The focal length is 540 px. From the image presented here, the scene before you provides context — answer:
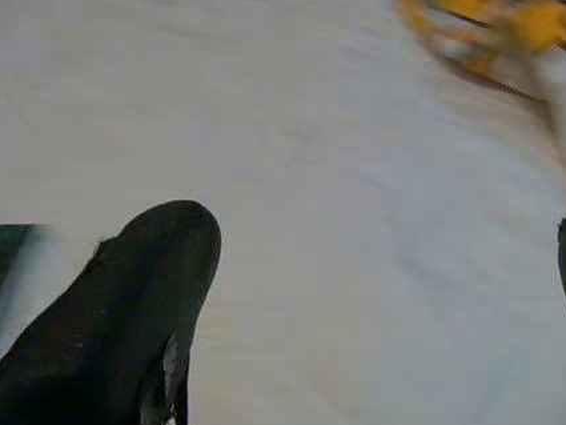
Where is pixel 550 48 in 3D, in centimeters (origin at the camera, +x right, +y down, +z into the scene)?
(19.6, -12.0, 37.3)

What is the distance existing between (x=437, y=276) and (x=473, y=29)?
11.74 inches

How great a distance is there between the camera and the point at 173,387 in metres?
0.081

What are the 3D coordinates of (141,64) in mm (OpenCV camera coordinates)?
(-153, -161, 602)

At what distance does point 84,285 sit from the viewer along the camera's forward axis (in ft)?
0.236

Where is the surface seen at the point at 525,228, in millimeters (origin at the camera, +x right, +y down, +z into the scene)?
(162, 11, 348)

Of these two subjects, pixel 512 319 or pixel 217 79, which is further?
pixel 217 79

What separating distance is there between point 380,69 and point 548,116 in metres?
0.168

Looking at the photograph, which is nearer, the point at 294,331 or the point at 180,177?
the point at 294,331

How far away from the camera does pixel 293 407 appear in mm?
297

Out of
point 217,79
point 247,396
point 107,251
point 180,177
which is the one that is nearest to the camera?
point 107,251

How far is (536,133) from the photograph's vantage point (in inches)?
16.12

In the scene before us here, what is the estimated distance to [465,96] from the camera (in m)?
0.460

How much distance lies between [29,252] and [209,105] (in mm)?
202

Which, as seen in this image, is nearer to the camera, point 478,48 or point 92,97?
point 478,48

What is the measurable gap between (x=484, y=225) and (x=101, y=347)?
0.332 metres

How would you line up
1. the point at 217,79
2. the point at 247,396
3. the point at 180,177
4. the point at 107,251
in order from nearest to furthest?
the point at 107,251 < the point at 247,396 < the point at 180,177 < the point at 217,79

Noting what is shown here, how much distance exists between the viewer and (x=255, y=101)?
513 millimetres

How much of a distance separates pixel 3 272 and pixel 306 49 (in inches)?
13.71

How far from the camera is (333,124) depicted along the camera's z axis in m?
0.465

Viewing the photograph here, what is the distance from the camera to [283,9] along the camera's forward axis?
2.133ft

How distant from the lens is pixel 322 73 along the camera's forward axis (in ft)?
1.734

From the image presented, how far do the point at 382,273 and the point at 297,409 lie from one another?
3.91 inches
